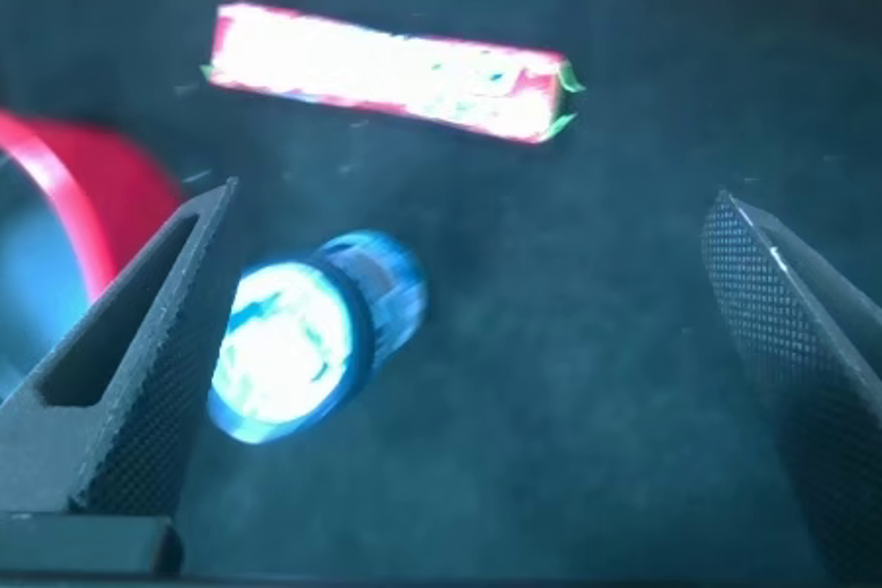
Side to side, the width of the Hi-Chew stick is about 0.027m.
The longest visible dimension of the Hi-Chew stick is 0.129m.
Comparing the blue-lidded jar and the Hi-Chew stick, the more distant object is the Hi-Chew stick.
